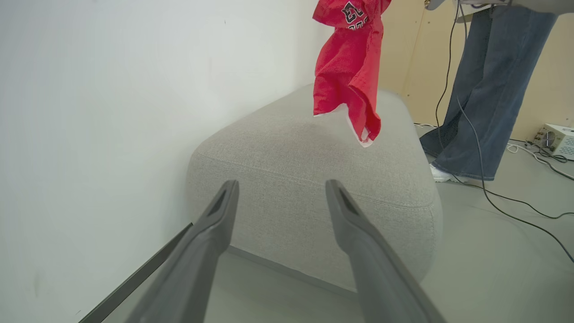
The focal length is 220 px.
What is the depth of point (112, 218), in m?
0.449
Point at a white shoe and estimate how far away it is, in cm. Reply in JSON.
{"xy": [441, 176], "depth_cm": 99.3}
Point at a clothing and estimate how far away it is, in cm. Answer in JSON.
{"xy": [511, 29], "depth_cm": 72.4}
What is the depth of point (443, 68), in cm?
153.9
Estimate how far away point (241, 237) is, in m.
0.484
